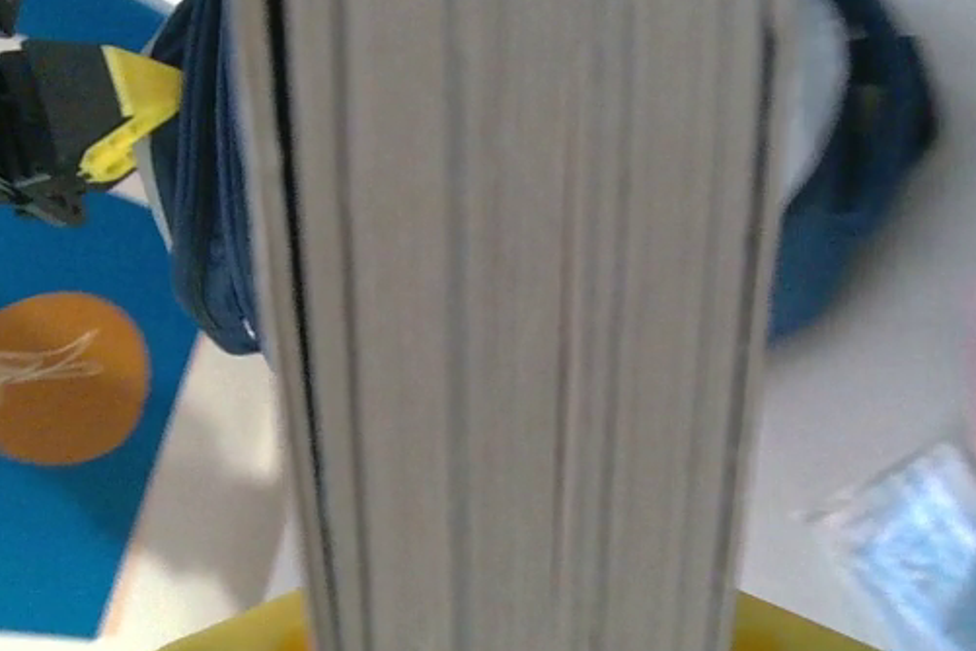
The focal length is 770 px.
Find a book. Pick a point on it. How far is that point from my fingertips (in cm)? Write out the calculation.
Where the fingertips would meet: pixel (525, 579), depth ≈ 9.4 cm
Book: pixel (511, 47), depth ≈ 4.7 cm
Forward = object depth − fingertip depth = 4.7 − 9.4 = -4.7 cm
Right of the fingertips ≈ -0.2 cm
Down from the fingertips ≈ -4.9 cm
Distance = √(forward² + right² + down²) = √((-4.7)² + (-0.2)² + (-4.9)²) = 6.8 cm
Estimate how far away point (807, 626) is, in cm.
7.1
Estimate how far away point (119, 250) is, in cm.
76.0
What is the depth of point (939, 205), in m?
0.368
